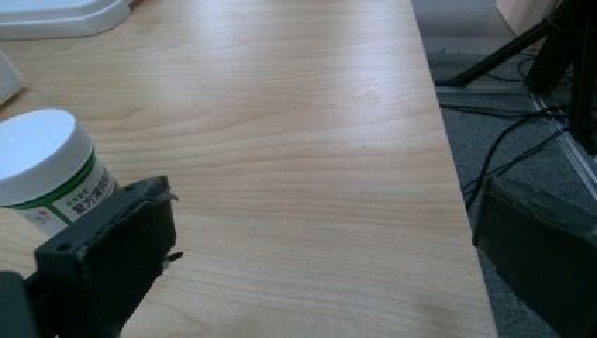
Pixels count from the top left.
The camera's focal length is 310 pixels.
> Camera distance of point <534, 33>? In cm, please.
Approximately 94.1 centimetres
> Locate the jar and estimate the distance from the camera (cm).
<47, 165>, 10.4 centimetres
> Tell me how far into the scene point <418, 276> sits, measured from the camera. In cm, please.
Approximately 11.6 centimetres
